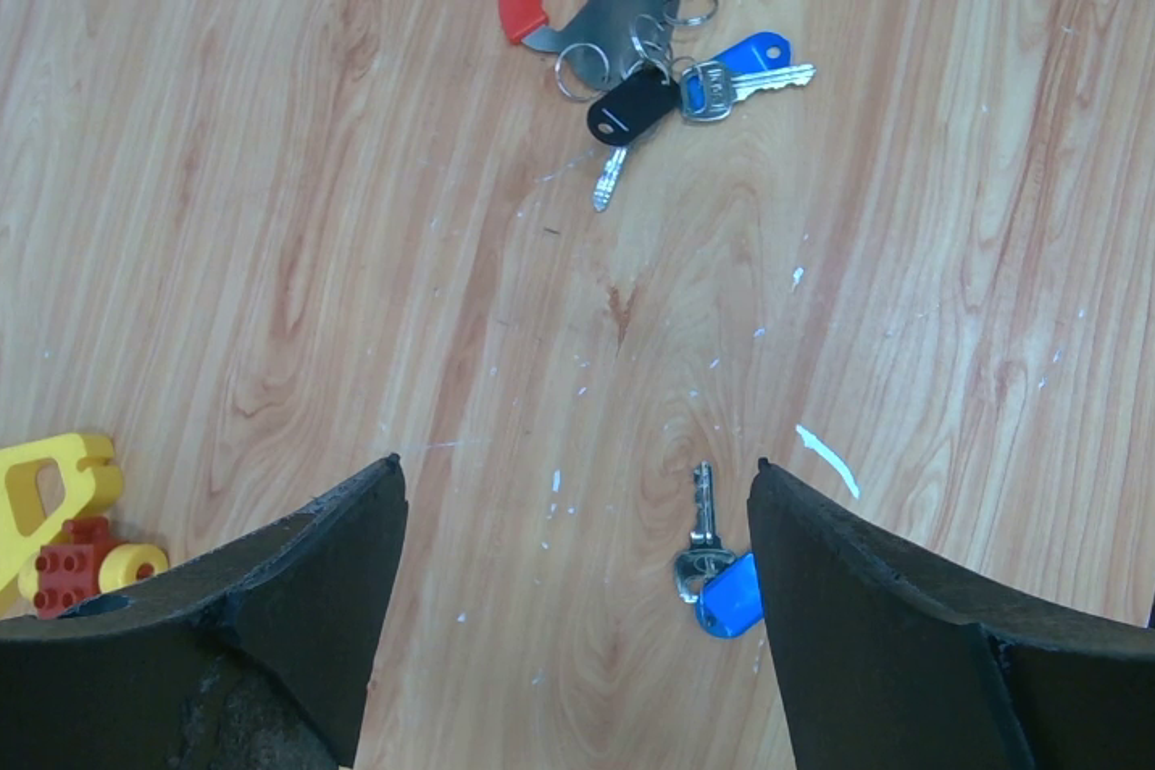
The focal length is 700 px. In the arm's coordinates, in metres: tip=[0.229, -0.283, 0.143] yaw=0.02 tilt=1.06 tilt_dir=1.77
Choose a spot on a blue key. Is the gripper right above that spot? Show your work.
Blue key: pixel (729, 612)
Where the gripper would land: (676, 484)
Error right in the image ~ 0.020 m
Error up in the image ~ -0.047 m
Image right, in the arm's axes = (cos(yaw), sin(yaw)) = (cos(0.02), sin(0.02)) = (1.000, 0.020)
Image up, in the arm's axes = (-sin(yaw), cos(yaw)) = (-0.020, 1.000)
Move = error right * image right + error up * image up = 0.020 * (1.000, 0.020) + (-0.047) * (-0.020, 1.000) = (0.021, -0.047) m
Target = tip + move = (0.229, -0.283) + (0.021, -0.047) = (0.250, -0.330) m
Length of the move = sqrt(0.021**2 + (-0.047)**2) = 0.051 m
Lined up (within 0.02 m)? 0.051 >= 0.02, so no
